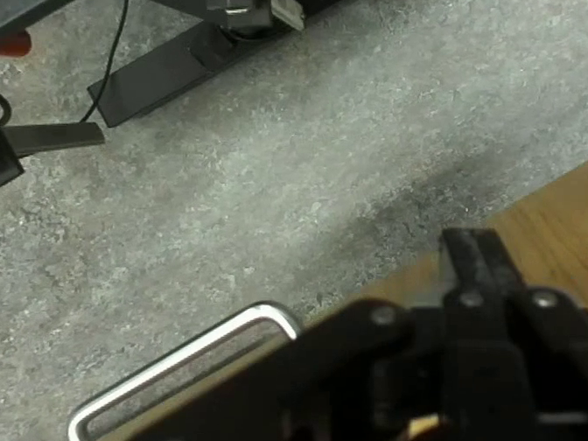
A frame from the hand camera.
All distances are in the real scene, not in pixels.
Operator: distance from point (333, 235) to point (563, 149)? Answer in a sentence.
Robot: Measured in 3D, the distance from point (333, 235) to point (563, 149) is 0.375m.
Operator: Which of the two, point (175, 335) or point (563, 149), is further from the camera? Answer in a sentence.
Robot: Depth comparison of point (175, 335) and point (563, 149): the farther is point (175, 335).
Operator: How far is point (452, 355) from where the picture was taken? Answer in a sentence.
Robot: The range from the camera to point (452, 355) is 0.100m.
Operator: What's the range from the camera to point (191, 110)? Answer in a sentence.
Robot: The distance from the camera to point (191, 110) is 1.022m.
